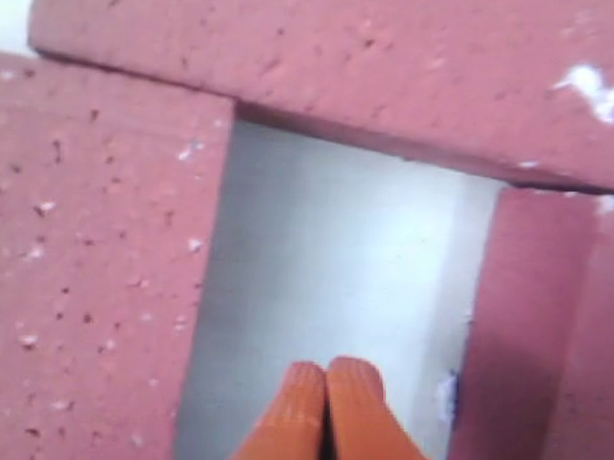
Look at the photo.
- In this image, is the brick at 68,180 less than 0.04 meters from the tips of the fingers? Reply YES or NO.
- NO
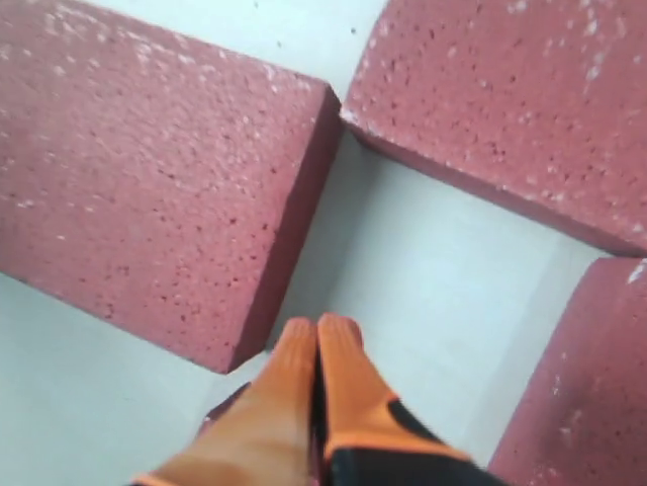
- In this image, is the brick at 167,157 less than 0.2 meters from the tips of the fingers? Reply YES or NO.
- YES
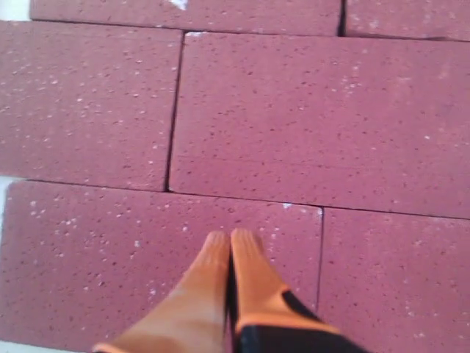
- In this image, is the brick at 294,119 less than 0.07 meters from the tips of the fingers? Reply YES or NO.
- NO
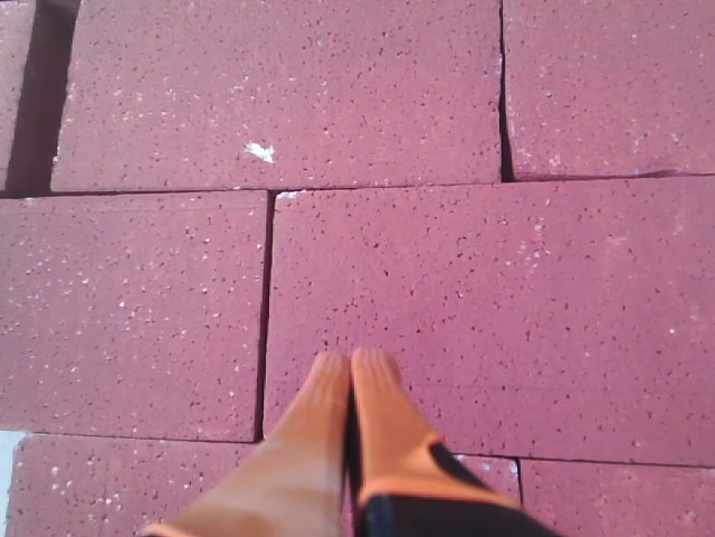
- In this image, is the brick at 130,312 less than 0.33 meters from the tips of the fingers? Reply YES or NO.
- YES
